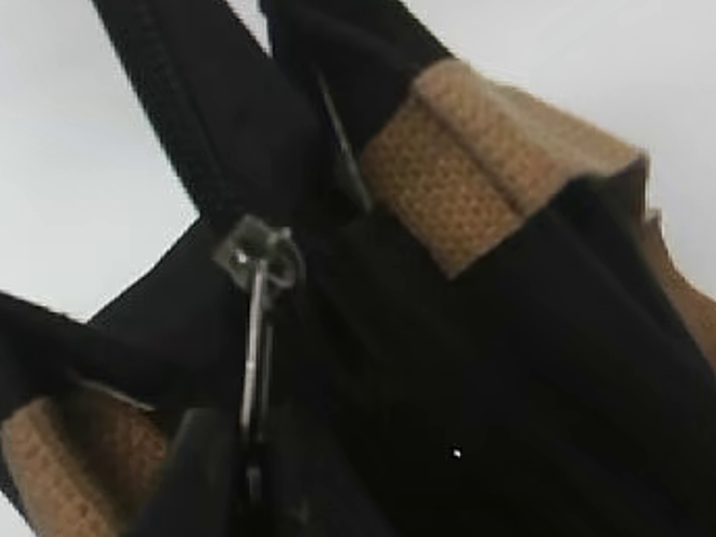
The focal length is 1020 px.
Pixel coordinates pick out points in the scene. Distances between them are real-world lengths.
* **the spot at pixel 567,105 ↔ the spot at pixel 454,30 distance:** 1.8 inches
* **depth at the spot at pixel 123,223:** 13.6 inches
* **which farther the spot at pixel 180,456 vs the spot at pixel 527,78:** the spot at pixel 527,78
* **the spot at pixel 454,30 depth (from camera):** 13.9 inches
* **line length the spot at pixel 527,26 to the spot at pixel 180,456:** 10.9 inches
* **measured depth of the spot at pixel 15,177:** 14.0 inches
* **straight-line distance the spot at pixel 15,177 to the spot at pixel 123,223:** 1.8 inches
